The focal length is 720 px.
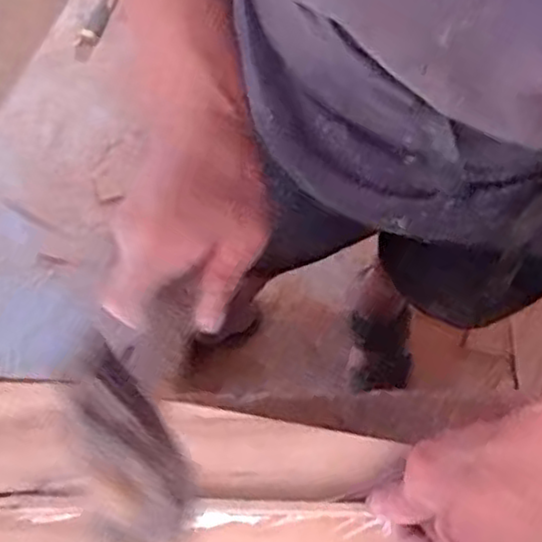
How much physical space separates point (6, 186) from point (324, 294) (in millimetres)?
681

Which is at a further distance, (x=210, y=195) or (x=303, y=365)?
(x=303, y=365)

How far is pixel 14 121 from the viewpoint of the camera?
5.001 feet

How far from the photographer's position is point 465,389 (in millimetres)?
1254

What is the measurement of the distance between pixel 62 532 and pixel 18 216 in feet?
3.731

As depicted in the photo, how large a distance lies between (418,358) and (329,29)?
3.305 ft

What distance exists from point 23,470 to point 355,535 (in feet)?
0.679

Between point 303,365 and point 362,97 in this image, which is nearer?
point 362,97

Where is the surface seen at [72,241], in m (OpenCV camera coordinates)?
(-0.393, -0.055, 1.470)

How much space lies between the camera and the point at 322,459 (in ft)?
1.427

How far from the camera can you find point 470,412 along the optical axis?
4.049ft

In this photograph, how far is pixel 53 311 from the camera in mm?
1441

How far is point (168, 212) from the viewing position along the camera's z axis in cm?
40.3

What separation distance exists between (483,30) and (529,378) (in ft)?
3.405

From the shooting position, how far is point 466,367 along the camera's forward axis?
1.273 metres

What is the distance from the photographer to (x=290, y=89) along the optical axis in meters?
0.461

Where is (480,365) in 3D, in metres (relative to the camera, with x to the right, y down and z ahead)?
(0.374, 0.170, 1.265)

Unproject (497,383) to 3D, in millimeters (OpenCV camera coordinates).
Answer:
(397, 198, 1240)

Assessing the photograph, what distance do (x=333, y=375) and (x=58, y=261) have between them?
23.70 inches

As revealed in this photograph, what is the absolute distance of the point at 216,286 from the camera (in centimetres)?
42.0
